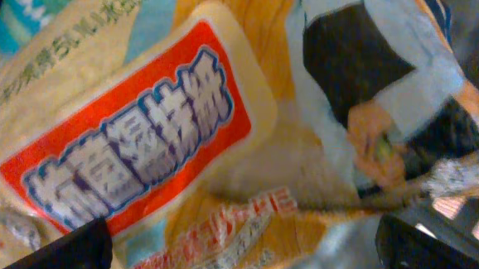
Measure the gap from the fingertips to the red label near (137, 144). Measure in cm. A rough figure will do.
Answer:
The fingertips are 5 cm from the red label near (137, 144).
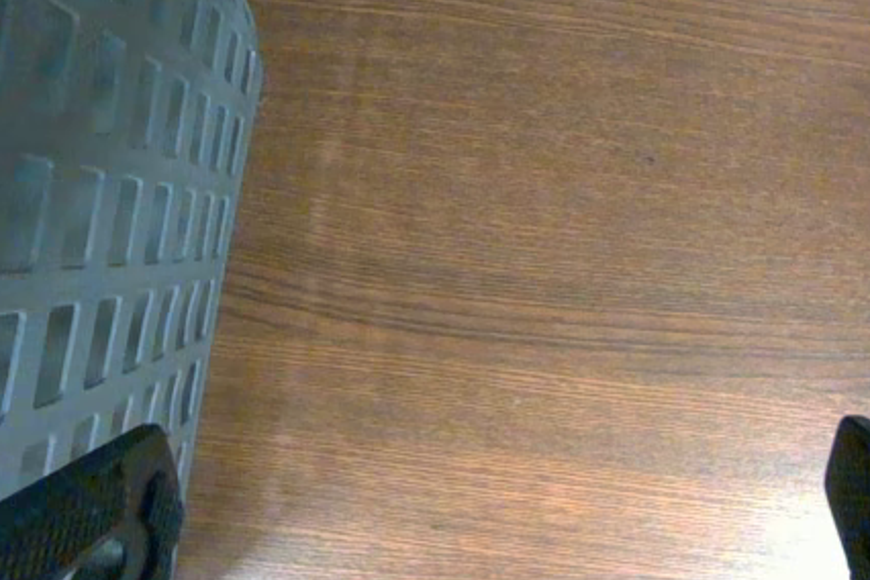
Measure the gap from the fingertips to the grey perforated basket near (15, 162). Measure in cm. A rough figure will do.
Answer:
The fingertips are 15 cm from the grey perforated basket near (15, 162).
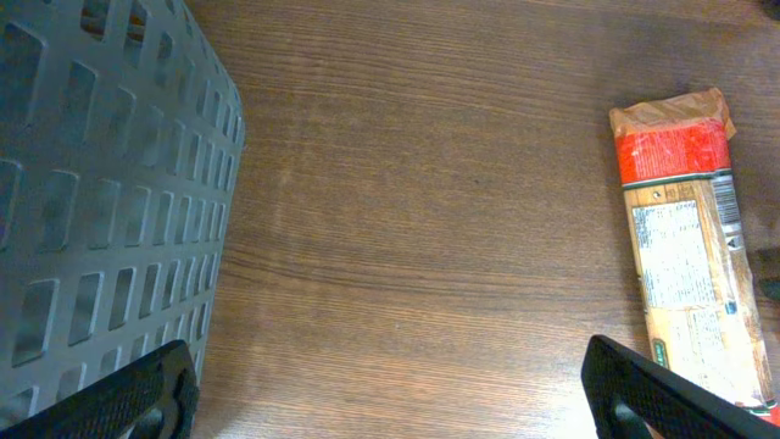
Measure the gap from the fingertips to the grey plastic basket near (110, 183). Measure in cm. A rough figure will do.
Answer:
The fingertips are 16 cm from the grey plastic basket near (110, 183).
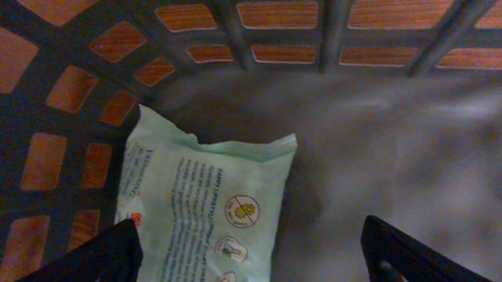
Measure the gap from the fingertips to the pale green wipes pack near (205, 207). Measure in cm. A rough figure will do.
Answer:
The fingertips are 2 cm from the pale green wipes pack near (205, 207).
